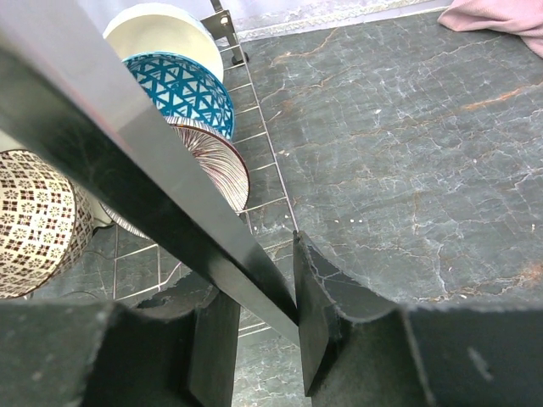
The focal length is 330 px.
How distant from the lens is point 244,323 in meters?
0.273

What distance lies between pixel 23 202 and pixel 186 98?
155mm

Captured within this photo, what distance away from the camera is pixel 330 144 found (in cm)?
34.3

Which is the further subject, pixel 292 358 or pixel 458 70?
pixel 458 70

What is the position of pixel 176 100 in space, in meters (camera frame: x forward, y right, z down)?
(0.285, -0.081, -0.090)

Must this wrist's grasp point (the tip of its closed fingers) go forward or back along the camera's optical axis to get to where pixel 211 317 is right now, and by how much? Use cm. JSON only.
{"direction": "back", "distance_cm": 7.7}

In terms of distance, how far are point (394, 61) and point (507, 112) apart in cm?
13.3

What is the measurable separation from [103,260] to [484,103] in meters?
0.414

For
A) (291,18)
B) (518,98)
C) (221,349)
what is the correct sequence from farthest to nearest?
(291,18) > (518,98) > (221,349)

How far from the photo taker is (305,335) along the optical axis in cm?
10.9

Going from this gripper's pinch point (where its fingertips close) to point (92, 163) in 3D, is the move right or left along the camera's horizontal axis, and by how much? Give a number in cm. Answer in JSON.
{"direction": "left", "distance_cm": 2.4}

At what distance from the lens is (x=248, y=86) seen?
42.3cm

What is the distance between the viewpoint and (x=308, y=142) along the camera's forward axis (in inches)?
13.82

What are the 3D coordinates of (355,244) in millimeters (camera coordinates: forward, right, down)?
(282, 71, 34)

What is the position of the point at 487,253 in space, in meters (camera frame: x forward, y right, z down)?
(0.251, 0.165, 0.037)

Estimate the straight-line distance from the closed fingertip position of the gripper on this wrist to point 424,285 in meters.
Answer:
0.163

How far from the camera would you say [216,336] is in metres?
0.080

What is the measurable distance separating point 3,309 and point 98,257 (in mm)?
353

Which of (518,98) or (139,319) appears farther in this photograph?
(518,98)

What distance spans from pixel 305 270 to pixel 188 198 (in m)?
0.054

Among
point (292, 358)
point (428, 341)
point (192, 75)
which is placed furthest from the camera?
point (192, 75)

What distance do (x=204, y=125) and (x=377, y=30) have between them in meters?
0.294

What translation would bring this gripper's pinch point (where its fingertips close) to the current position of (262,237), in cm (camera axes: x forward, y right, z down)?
(16.0, -0.6, 1.4)

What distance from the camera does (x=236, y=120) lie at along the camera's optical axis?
39.7 centimetres

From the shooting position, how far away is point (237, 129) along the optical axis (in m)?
0.389

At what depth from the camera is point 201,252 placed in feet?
0.224

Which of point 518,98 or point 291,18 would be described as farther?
point 291,18
